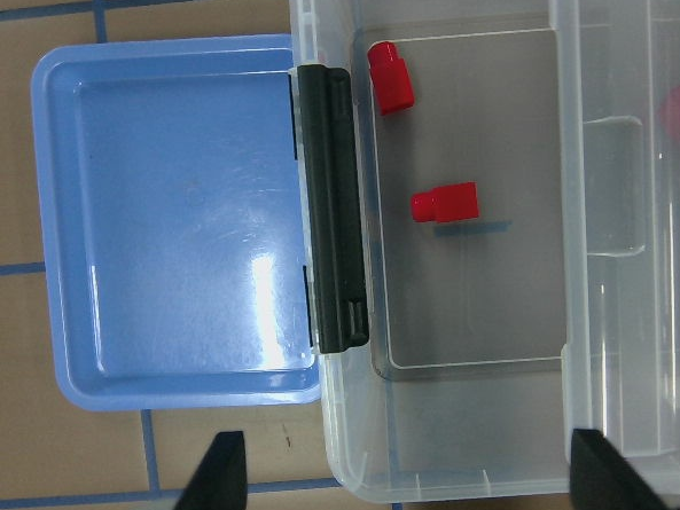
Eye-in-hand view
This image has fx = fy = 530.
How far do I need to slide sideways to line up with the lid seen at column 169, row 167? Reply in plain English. The TCP must translate sideways to align with the lid seen at column 169, row 167, by 8.0 inches left.
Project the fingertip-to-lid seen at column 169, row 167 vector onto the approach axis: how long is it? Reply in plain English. In the pointing direction, the distance still to close between the jaws and the lid seen at column 169, row 167 is 14.1 inches.
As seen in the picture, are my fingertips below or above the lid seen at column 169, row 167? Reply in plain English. In the picture, the fingertips are below the lid seen at column 169, row 167.
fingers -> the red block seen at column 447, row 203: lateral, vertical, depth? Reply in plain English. To land the fingertips on the red block seen at column 447, row 203, translate the gripper 2.2 inches right, 2.4 inches up and 12.3 inches forward.
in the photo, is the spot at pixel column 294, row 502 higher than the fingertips No.
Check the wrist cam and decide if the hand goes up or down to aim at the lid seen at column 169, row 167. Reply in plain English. To point right at the lid seen at column 169, row 167, the image-frame shift for the gripper is up.
